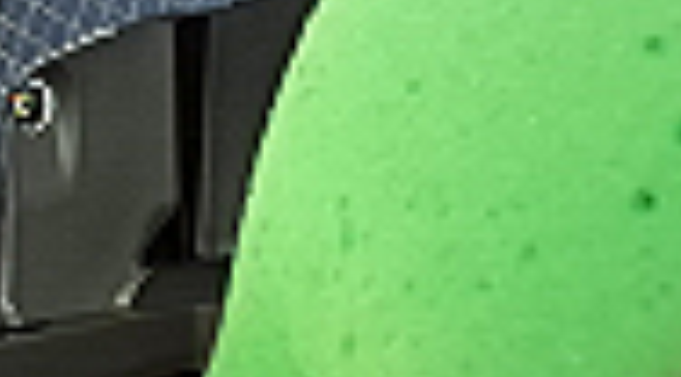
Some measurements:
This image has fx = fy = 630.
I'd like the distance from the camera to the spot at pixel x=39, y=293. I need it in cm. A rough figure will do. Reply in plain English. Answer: Depth: 61 centimeters.
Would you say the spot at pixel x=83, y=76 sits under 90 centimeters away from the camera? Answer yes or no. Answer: Yes
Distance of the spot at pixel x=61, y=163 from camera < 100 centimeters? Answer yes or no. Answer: Yes
